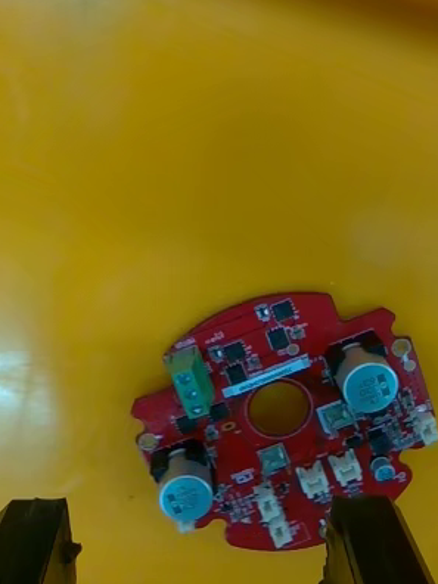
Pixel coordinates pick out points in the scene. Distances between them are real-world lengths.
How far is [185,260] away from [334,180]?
1.88 inches

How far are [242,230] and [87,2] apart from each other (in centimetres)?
7.2

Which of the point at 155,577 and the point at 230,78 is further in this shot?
the point at 155,577

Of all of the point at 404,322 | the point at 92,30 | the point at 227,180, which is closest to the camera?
the point at 92,30

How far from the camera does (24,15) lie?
13.3cm

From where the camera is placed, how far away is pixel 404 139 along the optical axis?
6.23 inches

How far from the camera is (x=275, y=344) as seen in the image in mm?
177

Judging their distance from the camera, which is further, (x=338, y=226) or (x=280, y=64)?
(x=338, y=226)

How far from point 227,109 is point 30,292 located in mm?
76

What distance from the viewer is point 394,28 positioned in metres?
0.144

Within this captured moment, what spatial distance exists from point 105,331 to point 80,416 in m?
0.033

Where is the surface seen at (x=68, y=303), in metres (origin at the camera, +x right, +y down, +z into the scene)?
(-0.044, 0.003, 0.169)

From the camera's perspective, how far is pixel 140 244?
0.163 meters

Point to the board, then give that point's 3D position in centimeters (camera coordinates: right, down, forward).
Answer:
(285, 410), at (2.1, 3.7, 18.7)

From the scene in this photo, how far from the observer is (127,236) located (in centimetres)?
16.2

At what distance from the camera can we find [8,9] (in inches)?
5.20

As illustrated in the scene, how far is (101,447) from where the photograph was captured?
0.194 metres

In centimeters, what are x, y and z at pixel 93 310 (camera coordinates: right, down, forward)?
(-3.7, 0.5, 17.1)
